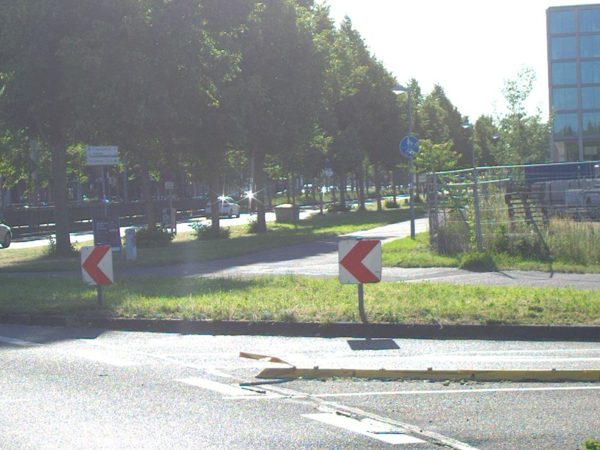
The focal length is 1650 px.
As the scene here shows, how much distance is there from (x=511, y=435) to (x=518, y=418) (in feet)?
2.67

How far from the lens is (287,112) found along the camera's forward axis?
208 ft

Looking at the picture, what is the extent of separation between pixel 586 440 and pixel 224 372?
5.33m

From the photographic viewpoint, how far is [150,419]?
11644mm

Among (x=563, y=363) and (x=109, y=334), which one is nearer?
(x=563, y=363)

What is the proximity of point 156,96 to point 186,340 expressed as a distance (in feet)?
77.4

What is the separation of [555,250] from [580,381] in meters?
18.7

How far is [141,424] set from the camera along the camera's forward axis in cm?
1133

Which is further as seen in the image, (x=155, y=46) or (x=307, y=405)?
(x=155, y=46)

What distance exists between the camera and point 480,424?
11060 mm

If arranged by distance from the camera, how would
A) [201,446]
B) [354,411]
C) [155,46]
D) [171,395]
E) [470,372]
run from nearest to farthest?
[201,446], [354,411], [171,395], [470,372], [155,46]

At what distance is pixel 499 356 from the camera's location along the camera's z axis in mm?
16140

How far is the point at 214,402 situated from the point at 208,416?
102 cm

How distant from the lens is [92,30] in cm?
4115

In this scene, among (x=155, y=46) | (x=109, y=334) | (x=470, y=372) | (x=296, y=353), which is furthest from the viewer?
(x=155, y=46)

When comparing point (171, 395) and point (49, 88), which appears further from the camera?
point (49, 88)

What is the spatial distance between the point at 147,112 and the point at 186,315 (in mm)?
21517

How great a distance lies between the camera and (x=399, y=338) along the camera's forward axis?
18316 mm

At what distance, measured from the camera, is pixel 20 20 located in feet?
133

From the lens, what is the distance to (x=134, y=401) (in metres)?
12.6

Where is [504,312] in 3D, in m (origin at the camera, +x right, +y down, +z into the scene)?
(2.32, 0.99, 18.86)

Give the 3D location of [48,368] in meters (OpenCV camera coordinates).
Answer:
(-2.37, 1.34, 15.49)

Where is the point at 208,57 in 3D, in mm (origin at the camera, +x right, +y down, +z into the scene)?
(-2382, -4328, 43016)
